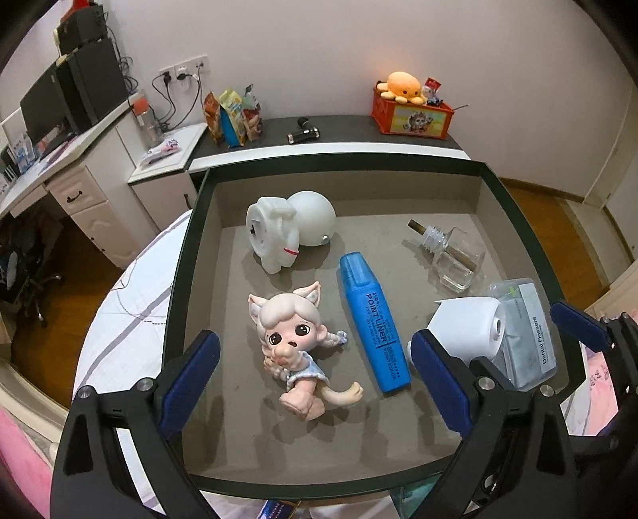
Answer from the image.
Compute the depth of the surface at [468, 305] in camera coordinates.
approximately 12 cm
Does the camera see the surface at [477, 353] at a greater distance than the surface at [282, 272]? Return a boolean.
false
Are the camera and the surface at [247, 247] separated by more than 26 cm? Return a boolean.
false
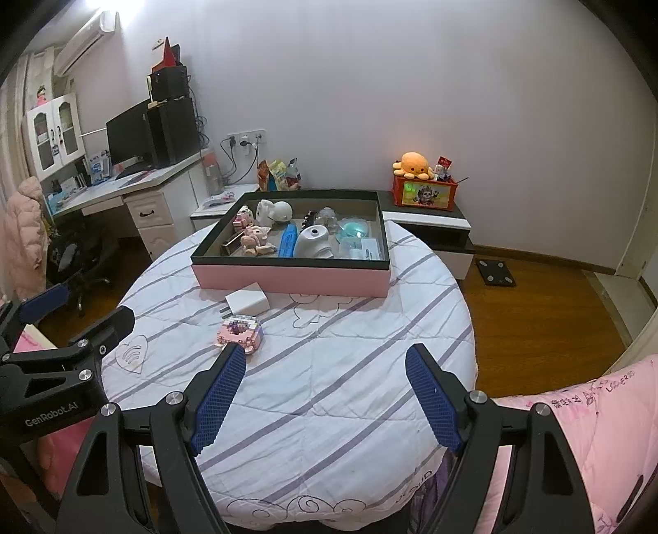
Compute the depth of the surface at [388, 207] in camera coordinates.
approximately 123 cm
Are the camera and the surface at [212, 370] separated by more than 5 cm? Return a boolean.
true
